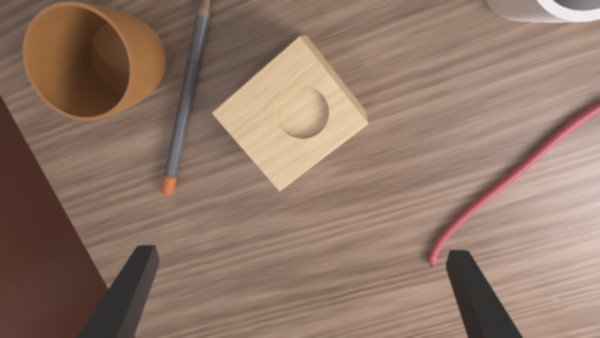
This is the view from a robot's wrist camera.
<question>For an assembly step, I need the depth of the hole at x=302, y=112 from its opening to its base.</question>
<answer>Approx. 4 mm.</answer>
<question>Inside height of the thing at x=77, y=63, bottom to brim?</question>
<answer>Approx. 52 mm.</answer>
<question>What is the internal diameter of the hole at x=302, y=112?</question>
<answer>Approx. 29 mm.</answer>
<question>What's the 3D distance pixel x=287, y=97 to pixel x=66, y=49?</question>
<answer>Approx. 135 mm.</answer>
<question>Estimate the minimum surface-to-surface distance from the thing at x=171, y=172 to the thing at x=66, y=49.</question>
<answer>Approx. 13 mm.</answer>
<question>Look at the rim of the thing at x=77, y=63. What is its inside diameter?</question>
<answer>Approx. 56 mm.</answer>
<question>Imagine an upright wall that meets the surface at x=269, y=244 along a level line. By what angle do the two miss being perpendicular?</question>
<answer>Approx. 0 deg.</answer>
